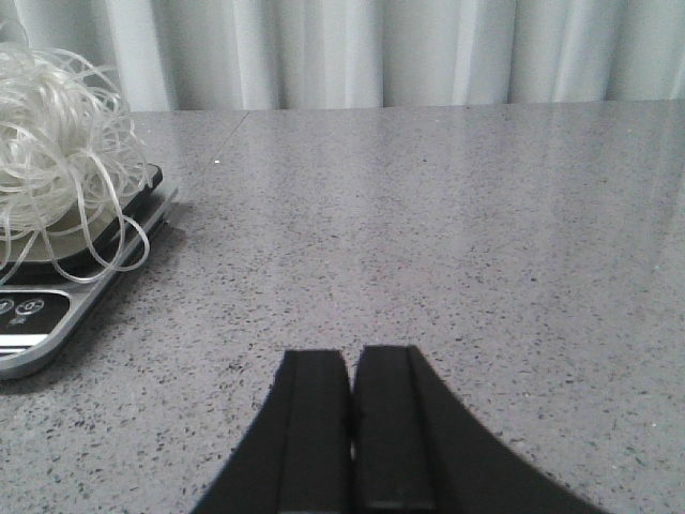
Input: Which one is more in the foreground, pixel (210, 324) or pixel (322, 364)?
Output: From the camera's viewpoint, the closer of pixel (210, 324) and pixel (322, 364) is pixel (322, 364).
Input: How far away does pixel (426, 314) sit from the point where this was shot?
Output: The photo places pixel (426, 314) at a depth of 27.5 centimeters.
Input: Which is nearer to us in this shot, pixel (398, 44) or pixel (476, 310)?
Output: Depth-wise, of pixel (398, 44) and pixel (476, 310), the nearer is pixel (476, 310).
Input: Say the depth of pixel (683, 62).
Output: In this image, the depth of pixel (683, 62) is roughly 63.7 centimeters.
